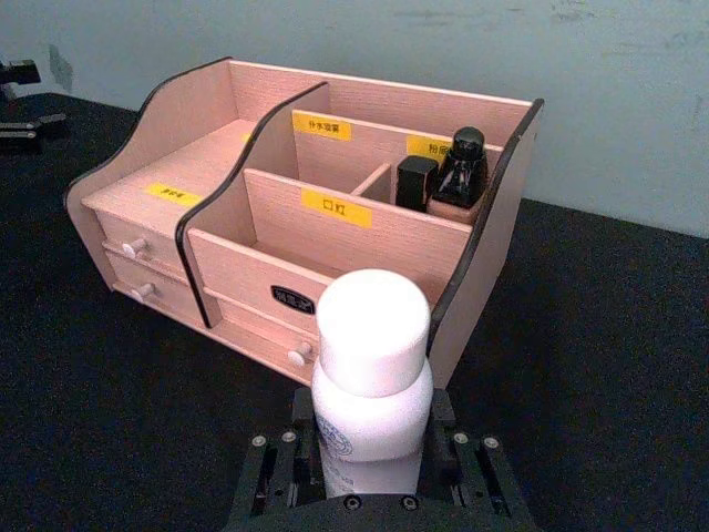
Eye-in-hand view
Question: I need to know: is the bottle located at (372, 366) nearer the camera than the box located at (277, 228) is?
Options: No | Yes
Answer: Yes

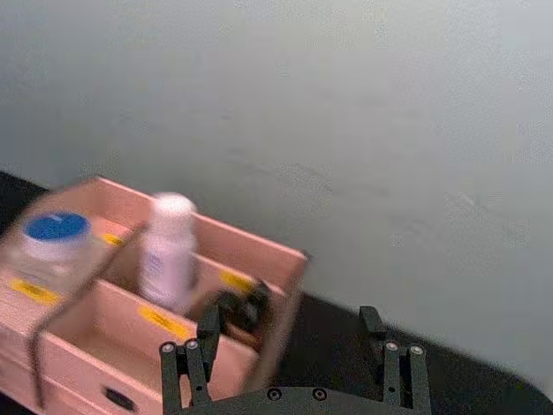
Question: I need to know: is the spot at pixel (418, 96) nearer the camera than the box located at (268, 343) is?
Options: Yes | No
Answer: No

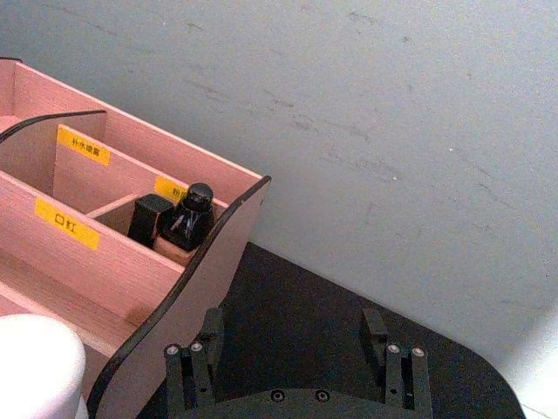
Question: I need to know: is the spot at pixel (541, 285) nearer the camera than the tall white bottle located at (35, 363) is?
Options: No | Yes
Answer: No

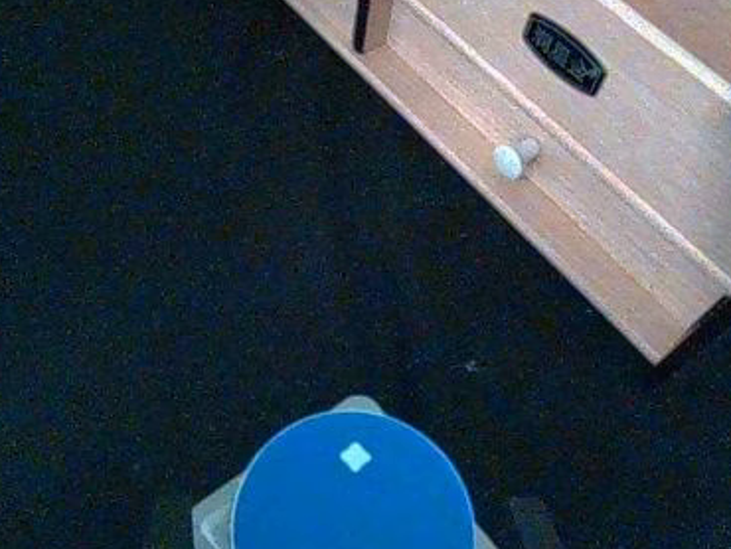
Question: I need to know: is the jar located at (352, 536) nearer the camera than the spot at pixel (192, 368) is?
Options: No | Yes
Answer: Yes

